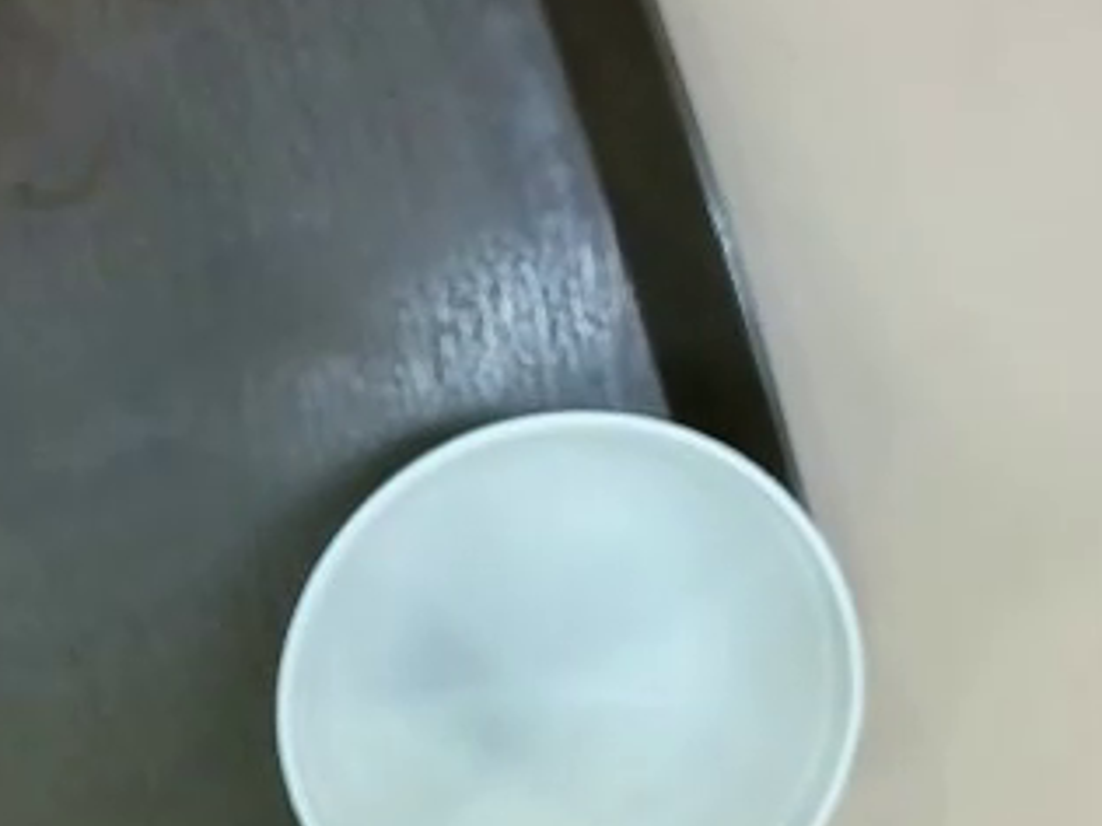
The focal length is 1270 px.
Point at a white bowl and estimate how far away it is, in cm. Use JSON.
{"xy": [571, 663], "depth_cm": 28.7}
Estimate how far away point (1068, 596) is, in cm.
32.1
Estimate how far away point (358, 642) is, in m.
0.280
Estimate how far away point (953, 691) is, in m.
0.320
